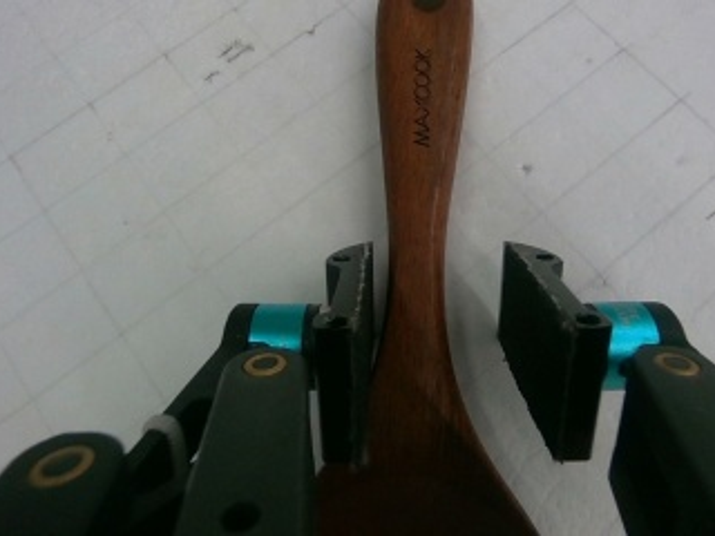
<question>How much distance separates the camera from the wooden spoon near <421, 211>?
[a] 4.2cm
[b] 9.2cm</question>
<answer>b</answer>
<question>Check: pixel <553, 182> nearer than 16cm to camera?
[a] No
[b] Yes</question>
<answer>b</answer>
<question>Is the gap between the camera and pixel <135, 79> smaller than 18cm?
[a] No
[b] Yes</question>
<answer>b</answer>
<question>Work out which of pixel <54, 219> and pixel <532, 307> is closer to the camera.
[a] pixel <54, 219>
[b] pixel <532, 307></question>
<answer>b</answer>
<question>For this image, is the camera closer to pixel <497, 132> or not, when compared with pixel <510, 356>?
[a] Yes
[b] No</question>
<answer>b</answer>
